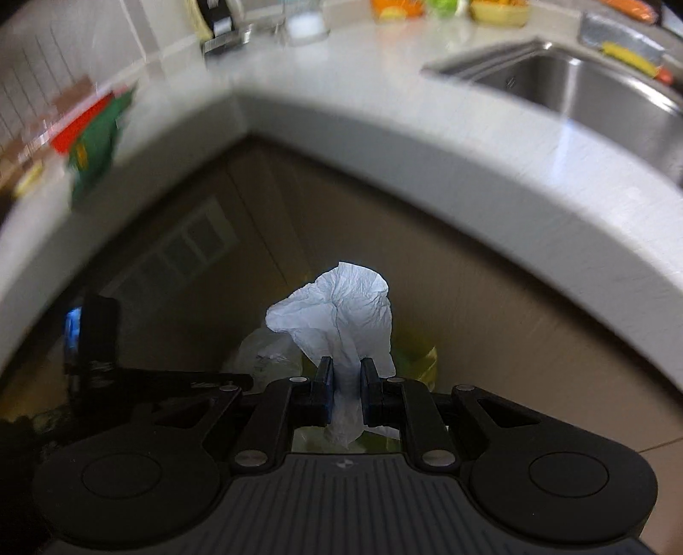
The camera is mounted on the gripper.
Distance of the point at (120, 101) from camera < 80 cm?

Yes

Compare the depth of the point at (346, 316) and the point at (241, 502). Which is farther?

Looks like the point at (346, 316).

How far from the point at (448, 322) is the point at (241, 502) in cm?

They're about 25.7 cm apart.

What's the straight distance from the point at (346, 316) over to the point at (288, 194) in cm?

It's about 28.2 cm.

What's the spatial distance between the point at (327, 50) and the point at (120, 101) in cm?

Approximately 39.5 cm.

